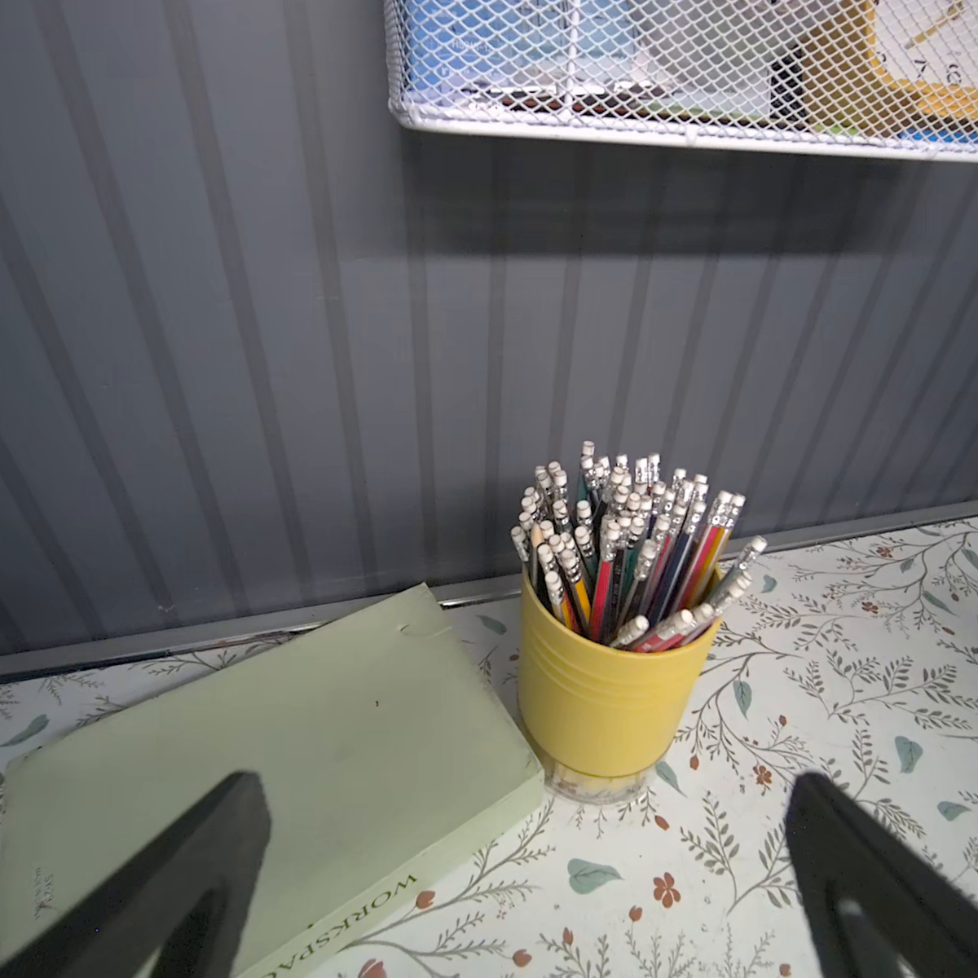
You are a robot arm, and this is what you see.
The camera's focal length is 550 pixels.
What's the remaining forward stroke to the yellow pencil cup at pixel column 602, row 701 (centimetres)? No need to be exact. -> Approximately 15 centimetres
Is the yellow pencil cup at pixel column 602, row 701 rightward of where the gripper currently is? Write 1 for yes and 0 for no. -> 1
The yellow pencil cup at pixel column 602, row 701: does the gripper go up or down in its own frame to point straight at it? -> Down
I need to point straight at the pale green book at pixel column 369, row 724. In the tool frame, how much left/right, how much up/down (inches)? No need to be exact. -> 4 inches left, then 8 inches down
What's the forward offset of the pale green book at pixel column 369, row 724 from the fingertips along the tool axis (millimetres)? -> Approximately 191 millimetres
